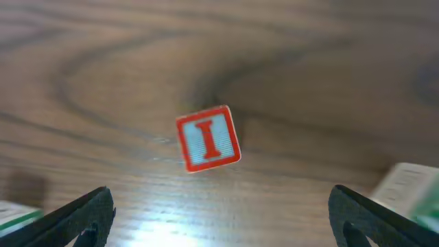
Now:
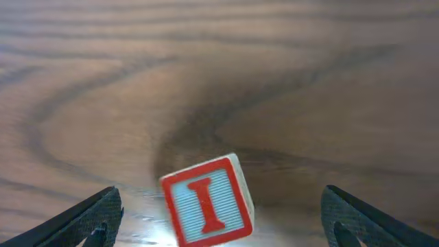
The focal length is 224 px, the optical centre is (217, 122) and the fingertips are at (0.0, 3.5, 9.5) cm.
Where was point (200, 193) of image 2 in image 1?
[204, 131]
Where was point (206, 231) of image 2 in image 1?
[206, 157]
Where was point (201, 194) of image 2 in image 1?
[205, 131]
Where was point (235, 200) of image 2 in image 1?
[230, 137]
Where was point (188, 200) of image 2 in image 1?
[195, 135]
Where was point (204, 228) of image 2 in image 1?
[205, 155]
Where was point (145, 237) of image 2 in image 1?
[157, 173]
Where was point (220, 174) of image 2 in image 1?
[220, 118]
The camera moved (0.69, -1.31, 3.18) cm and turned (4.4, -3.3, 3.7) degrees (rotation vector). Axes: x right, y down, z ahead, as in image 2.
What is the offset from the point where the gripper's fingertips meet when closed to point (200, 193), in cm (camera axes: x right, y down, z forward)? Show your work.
Same point in image 1: (204, 131)
Lens distortion: small
Corrected for the turn = (204, 131) rotated by (-4.4, 3.3, -3.7) degrees = (218, 149)
Shift in y = 149 - 193 = -44 px
Pixels from centre = 149 - 122 = 27 px
Depth = (focal length × move down - pixels from centre × move ahead) / shift = (224 × (-1.31) - 27 × 3.18) / (-44) = (-293.44 - 85.86) / (-44) = -379.3 / (-44) = 8.6 cm
Right of the camera = (x - centre x) × depth / focal length = (200 - 217) × 8.6 / 224 = -0.7 cm
Down from the camera = (y - centre y) × depth / focal length = (193 - 122) × 8.6 / 224 = 2.7 cm
From the fingertips = (right, down, depth) - fingertips = (-0.7, 2.7, 8.6) - (0.0, 3.5, 9.5) = (-0.7, -0.8, -0.9) cm
Would the fingertips close on that exact spot? maybe
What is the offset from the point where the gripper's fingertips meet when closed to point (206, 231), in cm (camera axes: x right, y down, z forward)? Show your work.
Same point in image 1: (206, 157)
Lens distortion: small
Corrected for the turn = (206, 157) rotated by (-4.4, 3.3, -3.7) degrees = (222, 175)
Shift in y = 175 - 231 = -56 px
Pixels from centre = 175 - 122 = 53 px
Depth = (focal length × move down - pixels from centre × move ahead) / shift = (224 × (-1.31) - 53 × 3.18) / (-56) = (-293.44 - 168.54) / (-56) = -461.98 / (-56) = 8.2 cm
Right of the camera = (x - centre x) × depth / focal length = (206 - 217) × 8.2 / 224 = -0.4 cm
Down from the camera = (y - centre y) × depth / focal length = (231 - 122) × 8.2 / 224 = 4.0 cm
From the fingertips = (right, down, depth) - fingertips = (-0.4, 4.0, 8.2) - (0.0, 3.5, 9.5) = (-0.4, 0.5, -1.3) cm
Would the fingertips close on that exact spot? yes
